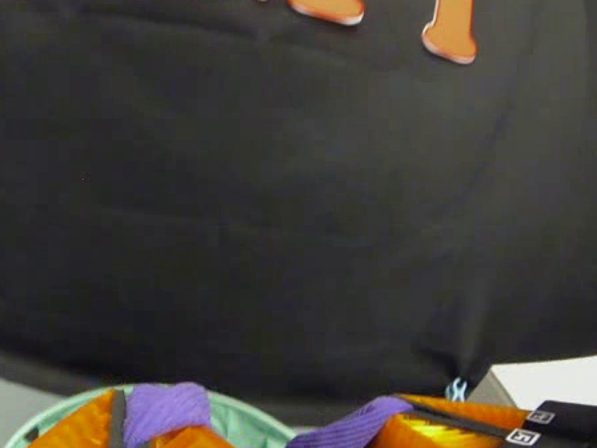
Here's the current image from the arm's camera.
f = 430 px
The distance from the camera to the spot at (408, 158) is 82.2 cm.
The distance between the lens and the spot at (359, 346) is 101.3 cm.
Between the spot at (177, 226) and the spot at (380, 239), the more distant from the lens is the spot at (380, 239).
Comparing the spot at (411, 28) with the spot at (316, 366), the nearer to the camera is the spot at (411, 28).
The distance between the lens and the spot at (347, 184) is 79.8 cm.
